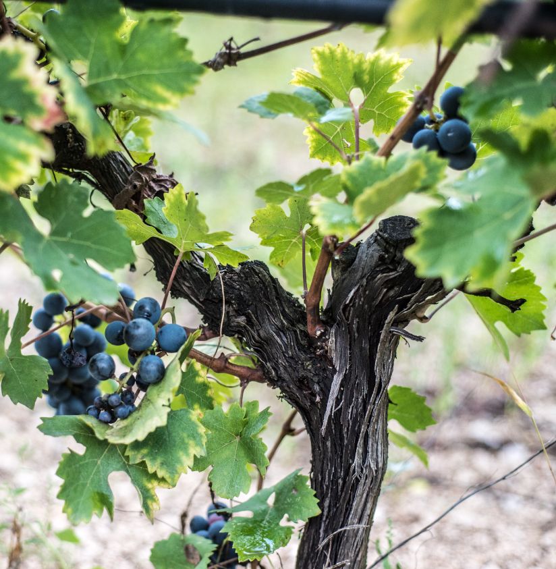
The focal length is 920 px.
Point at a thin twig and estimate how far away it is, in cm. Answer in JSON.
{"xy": [317, 286], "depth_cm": 45.1}
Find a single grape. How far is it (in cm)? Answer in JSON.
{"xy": [454, 136], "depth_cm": 39.6}
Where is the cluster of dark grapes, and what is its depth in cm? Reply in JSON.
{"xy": [69, 357], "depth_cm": 50.9}
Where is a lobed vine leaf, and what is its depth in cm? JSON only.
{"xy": [96, 469], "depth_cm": 44.0}
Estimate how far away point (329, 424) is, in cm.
46.3
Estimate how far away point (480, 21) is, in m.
0.32
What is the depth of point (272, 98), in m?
0.39
